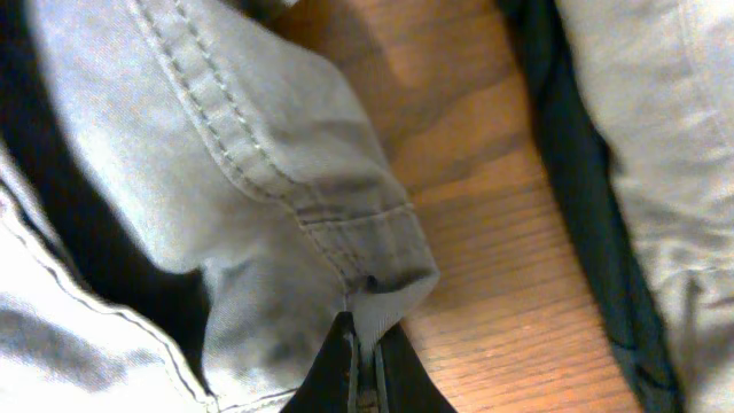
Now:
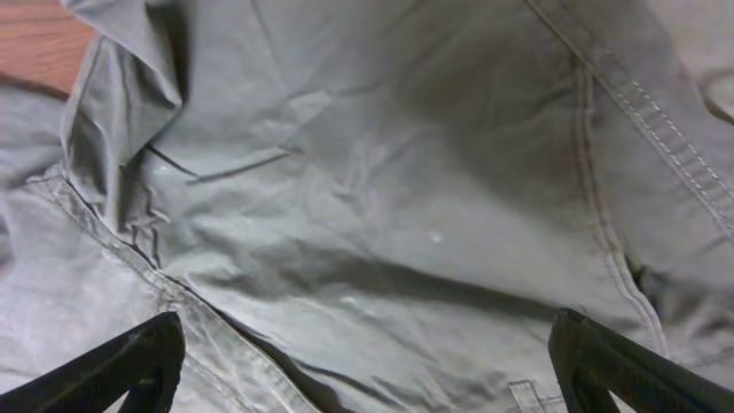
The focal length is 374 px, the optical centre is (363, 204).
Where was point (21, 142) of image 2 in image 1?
out of view
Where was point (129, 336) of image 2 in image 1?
on the gripper
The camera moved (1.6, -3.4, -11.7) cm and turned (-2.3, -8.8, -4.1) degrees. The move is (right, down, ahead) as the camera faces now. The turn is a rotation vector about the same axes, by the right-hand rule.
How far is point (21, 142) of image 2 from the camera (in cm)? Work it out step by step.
Same point in image 1: out of view, so can't triangulate
Depth ≈ 28.2 cm
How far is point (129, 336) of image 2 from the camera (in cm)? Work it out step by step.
Same point in image 1: it moves with the camera, so can't triangulate
Depth ≈ 7.8 cm
